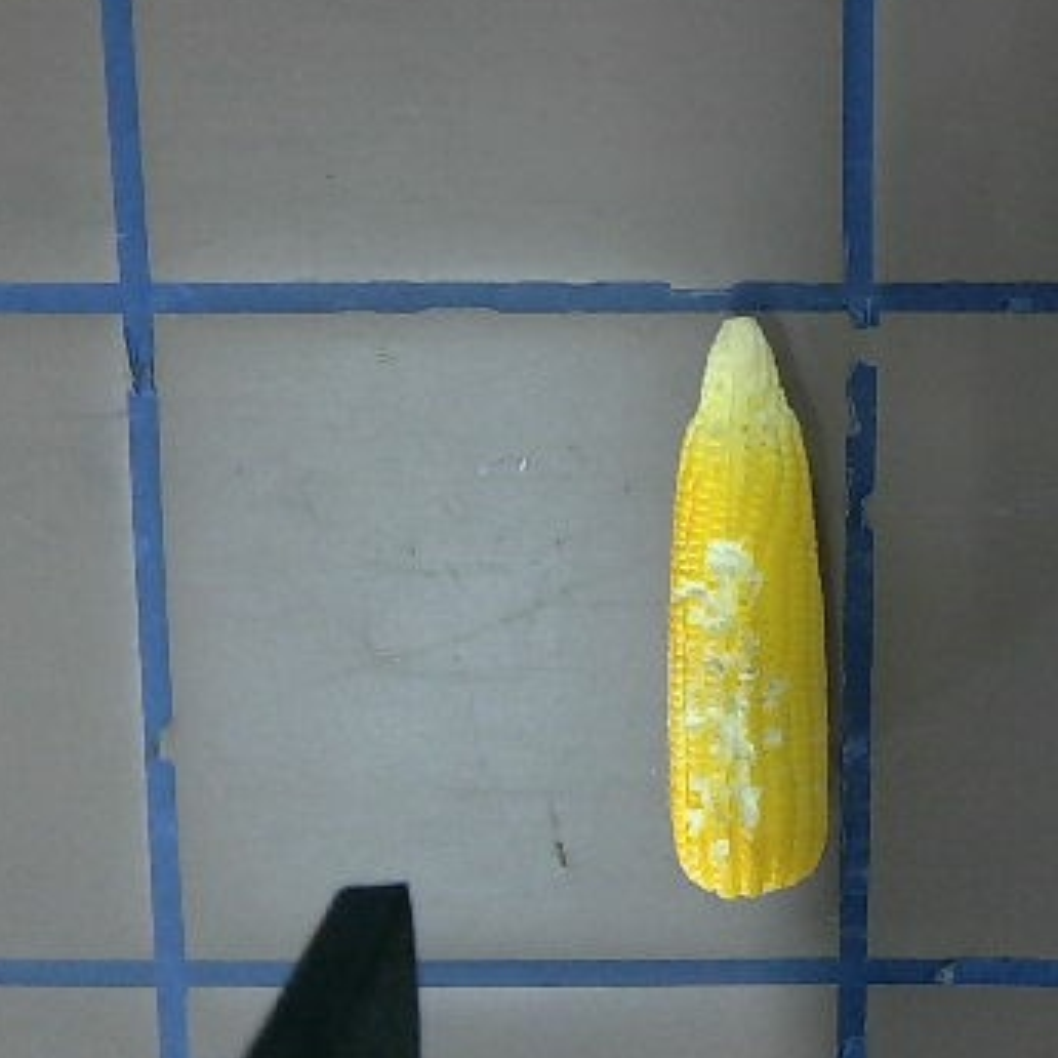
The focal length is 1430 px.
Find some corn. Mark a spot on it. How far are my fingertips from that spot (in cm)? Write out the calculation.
Where the fingertips would meet: at (838, 914), depth ≈ 16.0 cm
Corn: at (742, 675), depth ≈ 44.3 cm
Ahead = object depth - fingertip depth = 44.3 - 16.0 = 28.3 cm
Right of the fingertips ≈ -0.8 cm
Down from the fingertips ≈ 2.7 cm
Total distance = √(ahead² + right² + down²) = √(28.3² + (-0.8)² + 2.7²) = 28.4 cm
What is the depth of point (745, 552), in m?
0.444
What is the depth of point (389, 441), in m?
0.477
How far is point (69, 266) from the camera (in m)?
0.468
